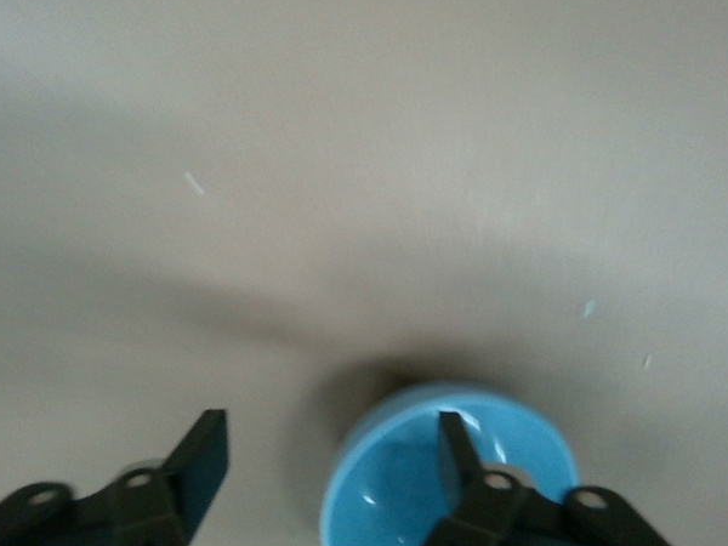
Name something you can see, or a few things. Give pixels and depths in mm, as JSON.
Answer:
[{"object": "blue bowl", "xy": [394, 484], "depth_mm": 266}]

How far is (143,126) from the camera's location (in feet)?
0.721

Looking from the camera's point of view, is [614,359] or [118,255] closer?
[118,255]

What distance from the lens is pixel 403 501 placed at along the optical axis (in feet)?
0.879

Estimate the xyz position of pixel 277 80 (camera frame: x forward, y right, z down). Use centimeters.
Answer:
(22.4, -4.2, -9.2)

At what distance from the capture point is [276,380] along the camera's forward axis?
256 millimetres

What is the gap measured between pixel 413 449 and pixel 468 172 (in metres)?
0.156

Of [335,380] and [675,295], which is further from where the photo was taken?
[675,295]

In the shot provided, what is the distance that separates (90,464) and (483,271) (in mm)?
238

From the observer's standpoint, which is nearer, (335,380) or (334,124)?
(334,124)

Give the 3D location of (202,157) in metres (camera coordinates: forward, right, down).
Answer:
(0.226, -0.079, -0.056)

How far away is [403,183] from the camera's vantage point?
244mm

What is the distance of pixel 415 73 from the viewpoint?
233mm

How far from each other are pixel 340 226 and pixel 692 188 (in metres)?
0.204

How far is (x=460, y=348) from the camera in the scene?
269mm

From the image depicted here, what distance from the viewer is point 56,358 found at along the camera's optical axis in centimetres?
23.7

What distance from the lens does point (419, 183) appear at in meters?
0.245

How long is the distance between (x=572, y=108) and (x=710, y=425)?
0.228m
